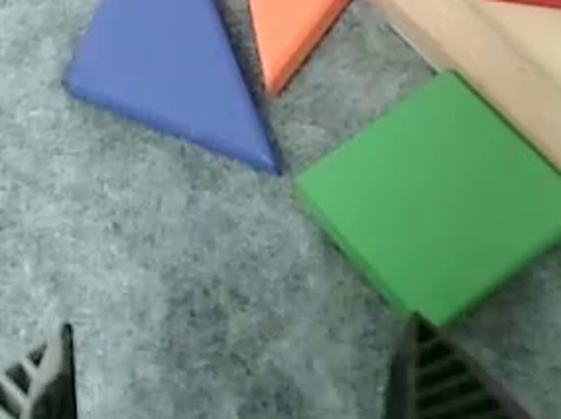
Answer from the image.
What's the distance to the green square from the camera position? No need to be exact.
15 cm
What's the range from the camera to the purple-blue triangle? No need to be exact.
17 cm
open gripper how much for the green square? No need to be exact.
4 cm
